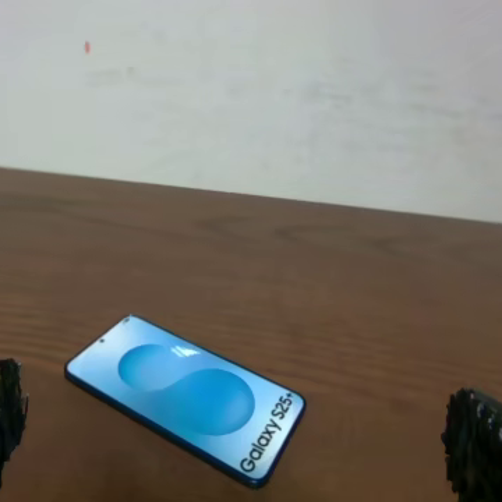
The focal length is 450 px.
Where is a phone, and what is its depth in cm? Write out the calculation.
Position in the image: (216, 409)
Edge pixels: (90, 343), (285, 446)
Size in the image = √((285 - 90)² + (446 - 343)²) = 221 px
Real size ≈ 15.8 cm
Distance from the camera = focal length · real size / size in the image = 450 · 15.8 / 221 = 32.2 cm
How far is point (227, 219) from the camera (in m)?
0.543
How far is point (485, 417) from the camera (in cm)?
8.4
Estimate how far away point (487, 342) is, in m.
0.390
